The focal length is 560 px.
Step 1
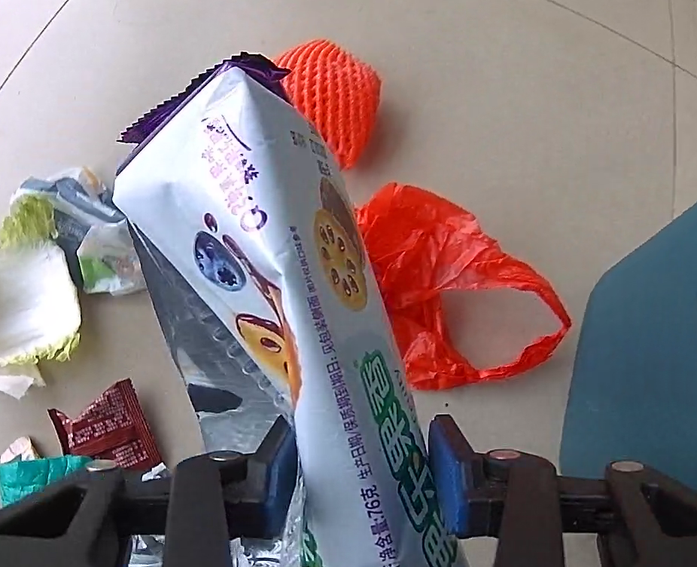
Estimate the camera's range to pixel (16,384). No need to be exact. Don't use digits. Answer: Thirty-one centimetres
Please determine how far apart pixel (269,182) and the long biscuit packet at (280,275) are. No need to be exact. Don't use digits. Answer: Two centimetres
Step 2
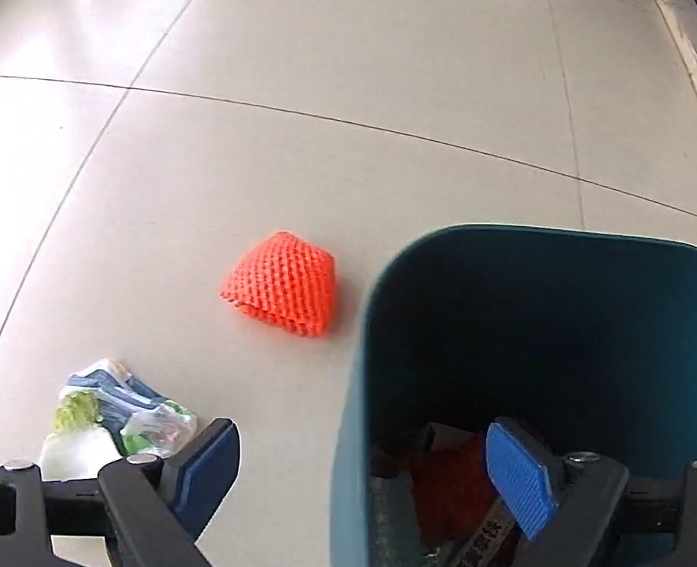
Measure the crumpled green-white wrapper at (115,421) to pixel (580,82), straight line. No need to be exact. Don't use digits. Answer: Seventy-seven centimetres
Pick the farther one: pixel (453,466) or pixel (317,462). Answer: Pixel (317,462)
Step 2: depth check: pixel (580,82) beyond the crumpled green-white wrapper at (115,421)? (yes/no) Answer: Yes
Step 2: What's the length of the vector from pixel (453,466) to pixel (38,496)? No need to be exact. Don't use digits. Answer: Thirty-five centimetres
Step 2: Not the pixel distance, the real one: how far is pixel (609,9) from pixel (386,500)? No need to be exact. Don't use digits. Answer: One hundred one centimetres
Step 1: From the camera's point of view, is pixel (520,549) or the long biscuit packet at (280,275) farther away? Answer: The long biscuit packet at (280,275)
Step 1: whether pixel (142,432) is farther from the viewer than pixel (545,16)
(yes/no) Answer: No
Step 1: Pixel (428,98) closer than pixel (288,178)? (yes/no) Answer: No
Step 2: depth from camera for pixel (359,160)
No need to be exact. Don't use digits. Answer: Sixty-three centimetres
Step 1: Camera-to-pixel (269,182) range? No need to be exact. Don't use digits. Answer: Twelve centimetres
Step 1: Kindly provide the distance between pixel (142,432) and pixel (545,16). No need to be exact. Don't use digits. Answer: Fifty-one centimetres
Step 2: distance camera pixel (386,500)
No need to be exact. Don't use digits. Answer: Thirty-five centimetres
